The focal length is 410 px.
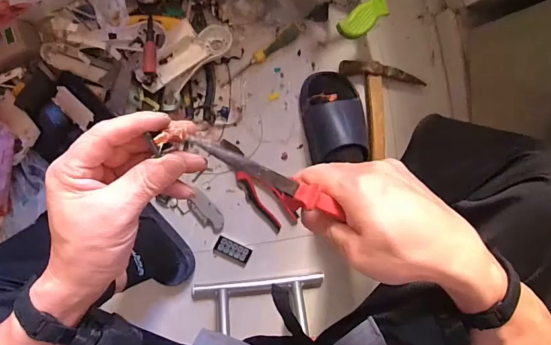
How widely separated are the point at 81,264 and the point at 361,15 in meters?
0.578

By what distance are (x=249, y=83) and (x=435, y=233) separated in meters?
0.535

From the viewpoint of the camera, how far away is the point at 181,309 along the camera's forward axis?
0.780 metres

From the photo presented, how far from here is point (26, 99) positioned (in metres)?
0.614

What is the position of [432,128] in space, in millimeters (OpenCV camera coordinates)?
(218, -54, 523)

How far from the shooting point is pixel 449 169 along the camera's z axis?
439 millimetres

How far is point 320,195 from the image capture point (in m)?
0.284

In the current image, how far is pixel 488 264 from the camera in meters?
0.268

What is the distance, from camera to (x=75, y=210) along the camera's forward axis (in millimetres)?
236

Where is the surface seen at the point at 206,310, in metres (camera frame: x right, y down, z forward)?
(-0.129, 0.281, 0.789)

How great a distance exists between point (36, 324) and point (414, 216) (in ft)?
0.914

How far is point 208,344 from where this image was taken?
443 mm

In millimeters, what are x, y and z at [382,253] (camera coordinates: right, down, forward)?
(72, 53, 260)

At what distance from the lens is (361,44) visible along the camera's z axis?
748 mm

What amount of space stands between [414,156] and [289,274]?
388 mm

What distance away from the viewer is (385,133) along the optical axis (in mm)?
761

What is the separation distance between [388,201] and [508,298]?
0.136 meters
